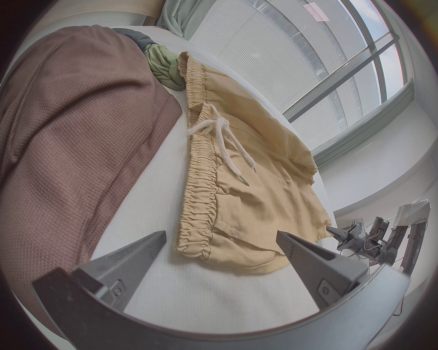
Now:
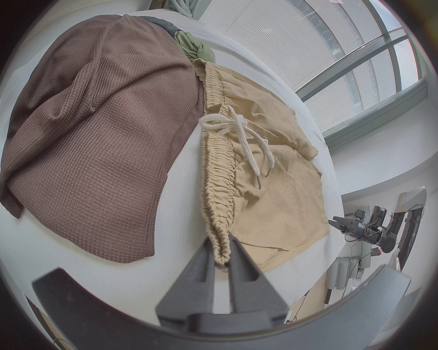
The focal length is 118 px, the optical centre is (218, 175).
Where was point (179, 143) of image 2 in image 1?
[112, 203]
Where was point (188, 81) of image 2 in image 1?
[138, 104]
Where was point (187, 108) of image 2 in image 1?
[130, 145]
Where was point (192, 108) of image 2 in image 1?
[140, 144]
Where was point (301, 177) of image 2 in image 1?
[294, 215]
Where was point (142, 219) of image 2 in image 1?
moved
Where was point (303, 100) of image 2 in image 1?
[289, 121]
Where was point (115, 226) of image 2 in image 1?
moved
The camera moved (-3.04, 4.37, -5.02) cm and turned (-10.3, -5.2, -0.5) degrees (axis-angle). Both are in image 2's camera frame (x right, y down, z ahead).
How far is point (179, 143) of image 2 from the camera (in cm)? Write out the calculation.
Match in image 1: (112, 203)
Lens distortion: too large to triangulate
Depth ≈ 13.1 cm
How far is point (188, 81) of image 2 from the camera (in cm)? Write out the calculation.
Match in image 1: (138, 104)
Lens distortion: too large to triangulate
Depth ≈ 13.9 cm
